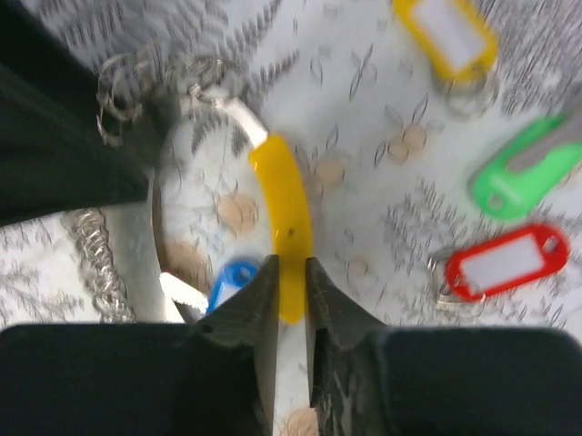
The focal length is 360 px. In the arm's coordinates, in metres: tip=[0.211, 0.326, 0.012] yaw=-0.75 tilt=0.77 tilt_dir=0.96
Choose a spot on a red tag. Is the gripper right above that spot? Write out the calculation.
Red tag: pixel (500, 263)
Spot straight below the gripper: (292, 266)
Error right in the picture ~ 0.084 m
Error up in the picture ~ 0.002 m
Picture right, in the arm's axes = (cos(yaw), sin(yaw)) = (cos(-0.75), sin(-0.75)) = (0.732, -0.682)
Picture up, in the arm's axes = (-sin(yaw), cos(yaw)) = (0.682, 0.732)
Move = error right * picture right + error up * picture up = 0.084 * (0.732, -0.682) + 0.002 * (0.682, 0.732) = (0.063, -0.056) m
New position = tip + move = (0.211, 0.326) + (0.063, -0.056) = (0.274, 0.270) m
Length of the move = sqrt(0.063**2 + (-0.056)**2) = 0.084 m
Lined up (within 0.02 m)? 0.084 >= 0.02, so no
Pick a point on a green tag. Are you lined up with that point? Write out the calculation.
Green tag: pixel (523, 173)
Spot straight below the gripper: (292, 266)
Error right in the picture ~ 0.088 m
Error up in the picture ~ 0.038 m
Picture right, in the arm's axes = (cos(yaw), sin(yaw)) = (cos(-0.75), sin(-0.75)) = (0.732, -0.682)
Picture up, in the arm's axes = (-sin(yaw), cos(yaw)) = (0.682, 0.732)
Move = error right * picture right + error up * picture up = 0.088 * (0.732, -0.682) + 0.038 * (0.682, 0.732) = (0.090, -0.032) m
New position = tip + move = (0.211, 0.326) + (0.090, -0.032) = (0.301, 0.294) m
Length of the move = sqrt(0.090**2 + (-0.032)**2) = 0.096 m
Lined up (within 0.02 m)? 0.096 >= 0.02, so no
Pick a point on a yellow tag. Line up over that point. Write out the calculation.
Yellow tag: pixel (450, 31)
Spot straight below the gripper: (292, 266)
Error right in the picture ~ 0.060 m
Error up in the picture ~ 0.091 m
Picture right, in the arm's axes = (cos(yaw), sin(yaw)) = (cos(-0.75), sin(-0.75)) = (0.732, -0.682)
Picture up, in the arm's axes = (-sin(yaw), cos(yaw)) = (0.682, 0.732)
Move = error right * picture right + error up * picture up = 0.060 * (0.732, -0.682) + 0.091 * (0.682, 0.732) = (0.106, 0.026) m
New position = tip + move = (0.211, 0.326) + (0.106, 0.026) = (0.317, 0.352) m
Length of the move = sqrt(0.106**2 + 0.026**2) = 0.109 m
Lined up to begin with (within 0.02 m)? 0.109 >= 0.02, so no
